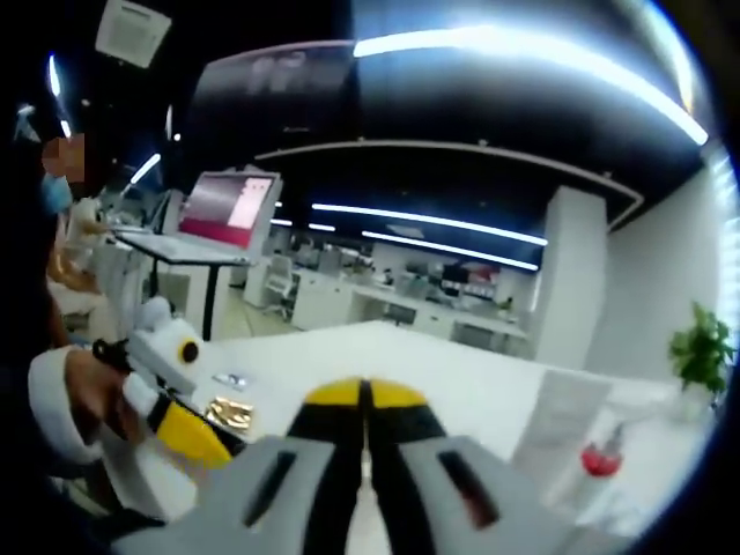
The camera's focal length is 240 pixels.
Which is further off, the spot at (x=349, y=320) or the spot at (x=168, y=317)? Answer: the spot at (x=349, y=320)
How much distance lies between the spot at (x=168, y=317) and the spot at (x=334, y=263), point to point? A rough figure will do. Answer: approx. 4.7 m
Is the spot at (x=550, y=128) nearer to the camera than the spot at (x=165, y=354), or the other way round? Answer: the spot at (x=165, y=354)
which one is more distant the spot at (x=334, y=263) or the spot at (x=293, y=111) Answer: the spot at (x=334, y=263)
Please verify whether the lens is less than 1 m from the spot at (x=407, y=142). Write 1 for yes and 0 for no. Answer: 0
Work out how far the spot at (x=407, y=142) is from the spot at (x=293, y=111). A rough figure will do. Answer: approx. 2.5 m
